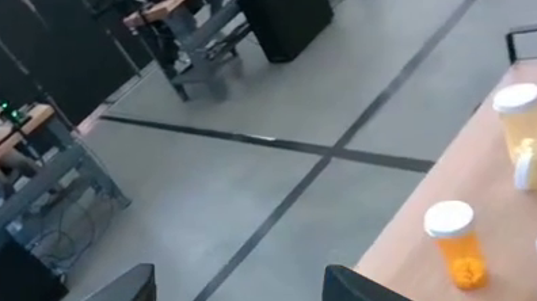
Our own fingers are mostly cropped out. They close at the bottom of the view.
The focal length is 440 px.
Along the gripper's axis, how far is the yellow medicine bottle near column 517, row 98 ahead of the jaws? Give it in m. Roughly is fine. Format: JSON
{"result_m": 0.22}
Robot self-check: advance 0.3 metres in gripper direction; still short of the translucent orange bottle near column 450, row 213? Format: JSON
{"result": false}
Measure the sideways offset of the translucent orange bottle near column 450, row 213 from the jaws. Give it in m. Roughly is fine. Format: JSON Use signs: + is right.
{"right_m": 0.14}
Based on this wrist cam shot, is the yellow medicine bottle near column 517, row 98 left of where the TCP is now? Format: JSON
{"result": false}
